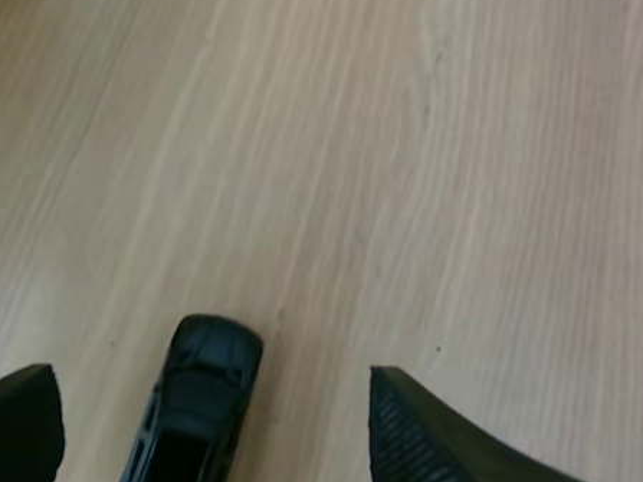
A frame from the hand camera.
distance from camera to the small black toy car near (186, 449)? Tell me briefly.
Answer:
Close to 14.6 centimeters.
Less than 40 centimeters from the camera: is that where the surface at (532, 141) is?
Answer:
Yes
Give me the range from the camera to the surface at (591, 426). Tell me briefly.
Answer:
About 18.9 centimeters from the camera.
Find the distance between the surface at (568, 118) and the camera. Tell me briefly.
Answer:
Roughly 22.0 centimeters from the viewpoint.
